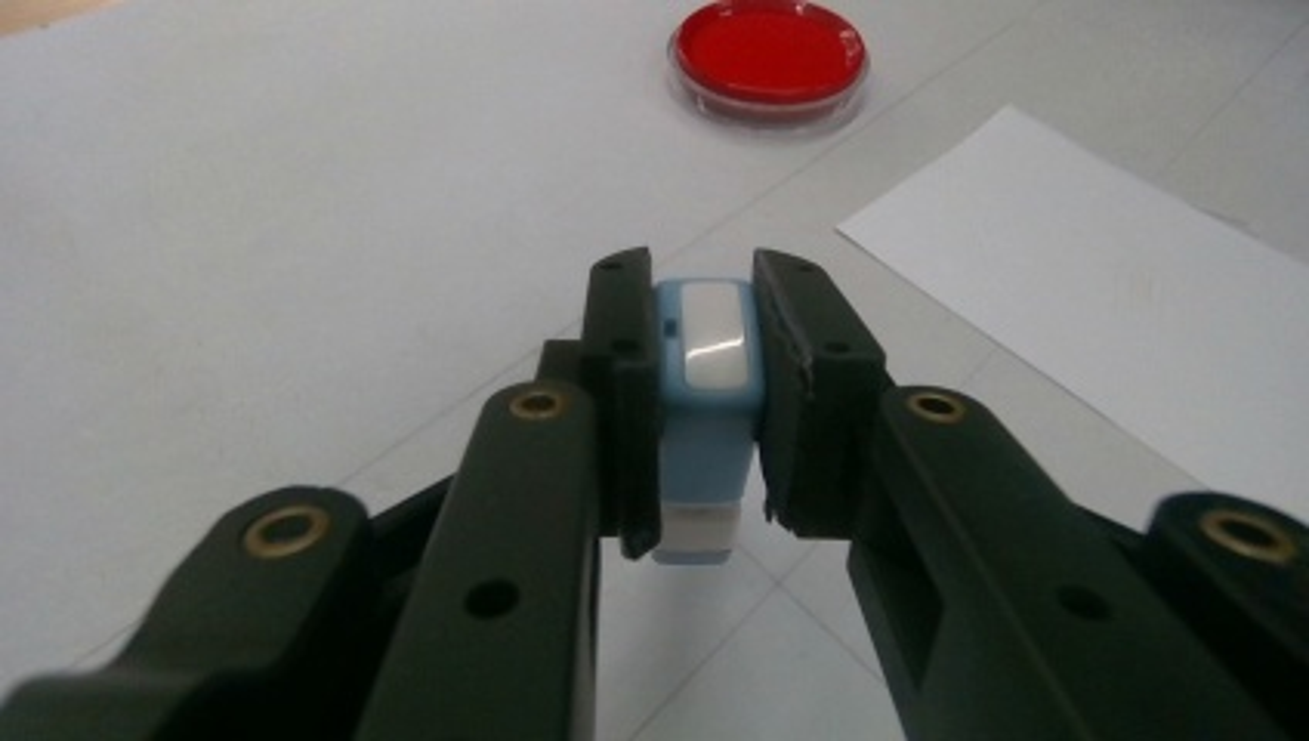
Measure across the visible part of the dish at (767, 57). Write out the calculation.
Real span ≈ 7.4 cm
Edge pixels: (674, 61), (865, 61)
Span in the image = 865 - 674 = 191 px
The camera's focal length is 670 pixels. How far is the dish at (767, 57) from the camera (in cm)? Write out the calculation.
Distance from the camera = focal length * real span / span in the image = 670 * 7.4 / 191 = 26.0 cm
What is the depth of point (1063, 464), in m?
0.173
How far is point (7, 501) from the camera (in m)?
0.161
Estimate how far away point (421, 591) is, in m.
0.053
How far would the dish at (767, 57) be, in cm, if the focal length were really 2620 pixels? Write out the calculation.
Distance from the camera = focal length * real span / span in the image = 2620 * 7.4 / 191 = 101.5 cm
